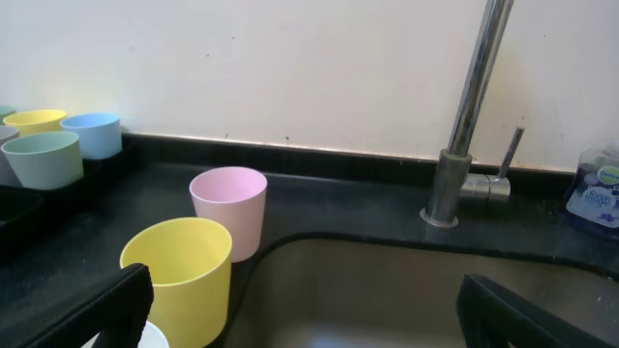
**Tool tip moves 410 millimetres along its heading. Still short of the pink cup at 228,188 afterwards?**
No

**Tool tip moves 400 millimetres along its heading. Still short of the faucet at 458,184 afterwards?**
No

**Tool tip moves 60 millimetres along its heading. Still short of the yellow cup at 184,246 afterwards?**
Yes

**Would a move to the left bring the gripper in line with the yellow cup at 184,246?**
Yes

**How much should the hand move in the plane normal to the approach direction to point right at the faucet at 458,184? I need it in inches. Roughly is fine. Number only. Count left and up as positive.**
[-7, -4]

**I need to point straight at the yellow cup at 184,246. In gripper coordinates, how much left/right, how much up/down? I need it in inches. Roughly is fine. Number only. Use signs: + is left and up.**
[4, -4]

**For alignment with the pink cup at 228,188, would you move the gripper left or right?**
left

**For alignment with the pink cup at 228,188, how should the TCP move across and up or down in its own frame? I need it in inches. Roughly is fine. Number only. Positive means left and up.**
[4, -4]

